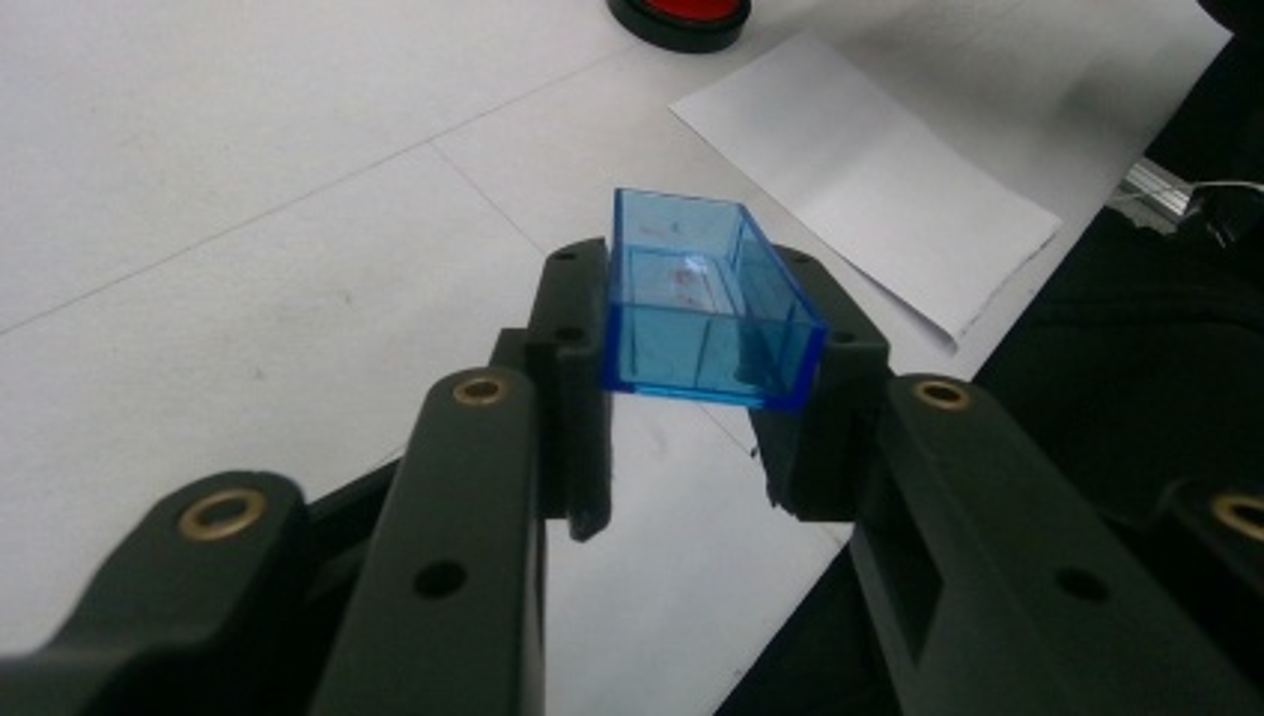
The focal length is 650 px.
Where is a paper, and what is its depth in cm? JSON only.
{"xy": [901, 204], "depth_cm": 27.6}
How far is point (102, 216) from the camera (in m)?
0.195
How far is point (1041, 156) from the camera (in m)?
0.316
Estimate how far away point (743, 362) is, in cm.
9.1
